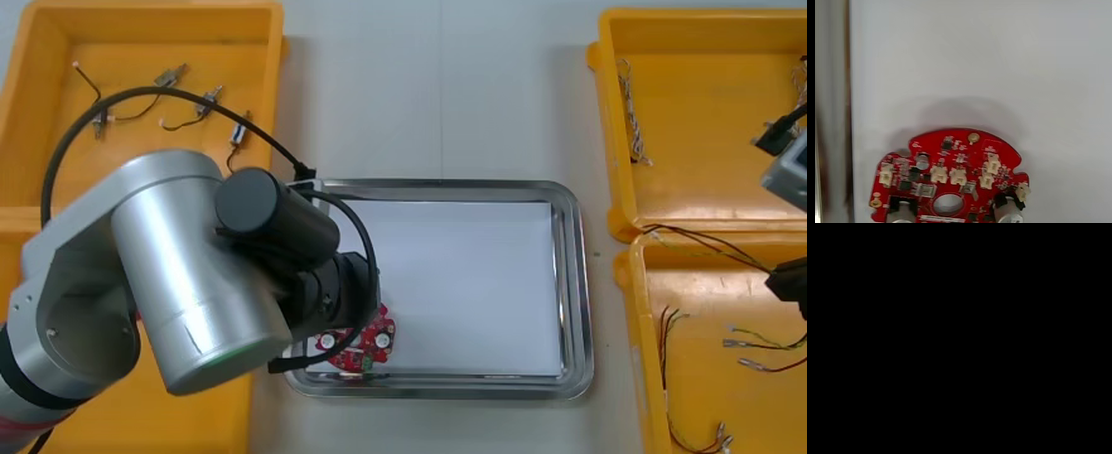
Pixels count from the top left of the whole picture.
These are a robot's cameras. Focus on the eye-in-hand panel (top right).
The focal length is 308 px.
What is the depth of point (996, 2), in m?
0.16
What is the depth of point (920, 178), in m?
0.17
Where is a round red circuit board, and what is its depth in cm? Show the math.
Pixel: (950, 196)
Opposite edges: (872, 187), (1019, 187)
Span in the image = 1019 - 872 = 147 px
True span ~ 8.5 cm
Depth = focal length * true span / span in the image = 308 * 8.5 / 147 = 17.8 cm
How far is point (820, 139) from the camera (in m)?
0.14
